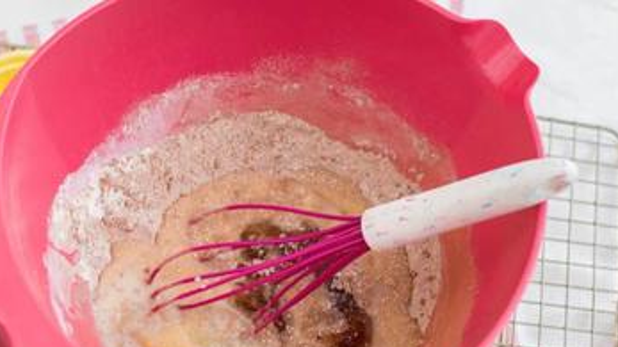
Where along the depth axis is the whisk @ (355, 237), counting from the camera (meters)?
0.982 m.

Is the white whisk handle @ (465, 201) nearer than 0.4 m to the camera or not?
No.

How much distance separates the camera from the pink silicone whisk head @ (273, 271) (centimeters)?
104.2 cm.

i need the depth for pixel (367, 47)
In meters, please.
1.023 m.

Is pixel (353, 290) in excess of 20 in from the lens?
Yes.

